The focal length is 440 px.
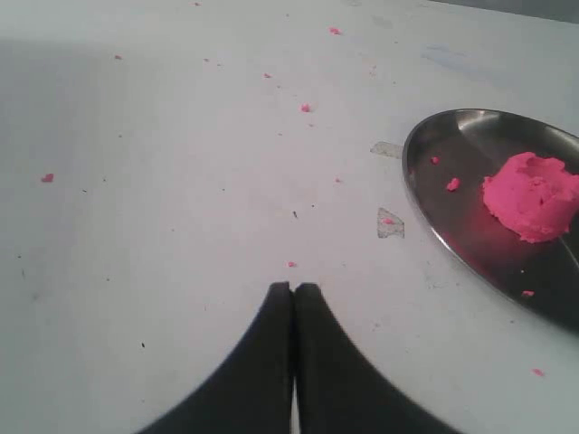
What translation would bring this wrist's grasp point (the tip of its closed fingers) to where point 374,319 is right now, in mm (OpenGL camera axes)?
(50, -43, -151)

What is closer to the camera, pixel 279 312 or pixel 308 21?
pixel 279 312

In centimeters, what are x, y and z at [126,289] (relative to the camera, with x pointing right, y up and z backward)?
(-9.2, -5.2, -25.3)

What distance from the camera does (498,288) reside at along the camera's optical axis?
292mm

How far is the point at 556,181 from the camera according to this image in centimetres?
36.9

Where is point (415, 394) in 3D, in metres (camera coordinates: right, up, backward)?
(0.069, -0.107, -0.243)

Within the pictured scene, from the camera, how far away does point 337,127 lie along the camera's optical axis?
408mm

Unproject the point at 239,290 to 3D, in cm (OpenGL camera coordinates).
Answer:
(-3.0, -5.6, -26.6)

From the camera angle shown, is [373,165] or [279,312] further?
[373,165]

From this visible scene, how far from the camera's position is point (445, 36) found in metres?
0.623

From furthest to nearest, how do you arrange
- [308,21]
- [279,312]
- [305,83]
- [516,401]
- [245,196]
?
[308,21] → [305,83] → [245,196] → [516,401] → [279,312]

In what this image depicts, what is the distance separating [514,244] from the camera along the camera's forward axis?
34.1cm

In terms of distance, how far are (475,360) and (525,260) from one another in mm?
105

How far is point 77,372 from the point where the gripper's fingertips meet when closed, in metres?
0.154

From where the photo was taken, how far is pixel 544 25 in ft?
2.442

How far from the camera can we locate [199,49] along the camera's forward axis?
46.5 centimetres

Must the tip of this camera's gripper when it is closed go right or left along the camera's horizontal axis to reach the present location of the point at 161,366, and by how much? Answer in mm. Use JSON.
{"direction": "left", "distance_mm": 66}

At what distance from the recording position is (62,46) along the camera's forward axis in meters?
0.416

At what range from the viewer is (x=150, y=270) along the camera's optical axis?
0.264 metres

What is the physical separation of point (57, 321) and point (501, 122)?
0.425 m

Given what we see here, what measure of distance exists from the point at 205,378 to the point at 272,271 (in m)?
0.076

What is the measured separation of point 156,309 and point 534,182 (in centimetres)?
28.2

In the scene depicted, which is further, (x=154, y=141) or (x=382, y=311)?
(x=154, y=141)

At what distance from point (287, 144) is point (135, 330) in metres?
0.197

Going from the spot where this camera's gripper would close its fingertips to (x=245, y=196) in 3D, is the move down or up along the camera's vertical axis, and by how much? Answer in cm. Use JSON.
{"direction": "up", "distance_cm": 3.2}

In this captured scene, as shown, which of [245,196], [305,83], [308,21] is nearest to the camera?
[245,196]

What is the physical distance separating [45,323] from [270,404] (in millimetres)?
210
